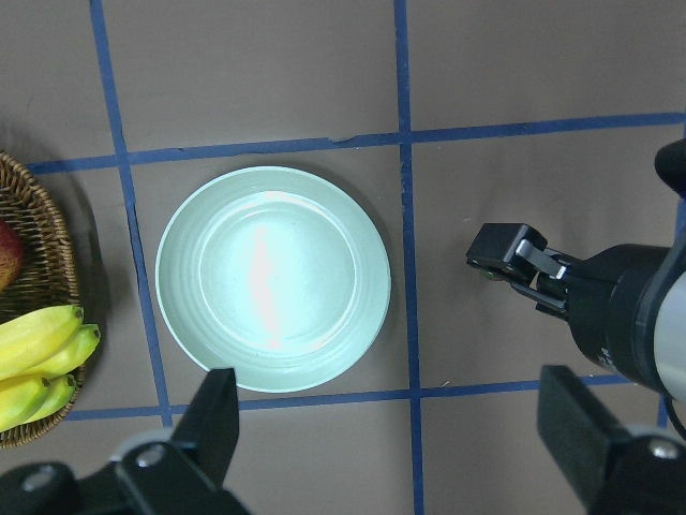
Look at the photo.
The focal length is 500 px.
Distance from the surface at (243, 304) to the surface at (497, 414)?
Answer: About 26.4 cm.
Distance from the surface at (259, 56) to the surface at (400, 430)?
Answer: About 36.1 cm.
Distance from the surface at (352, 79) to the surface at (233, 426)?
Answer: About 33.1 cm.
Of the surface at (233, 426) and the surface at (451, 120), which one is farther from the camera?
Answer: The surface at (451, 120).
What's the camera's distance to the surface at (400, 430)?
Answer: About 48.6 cm.
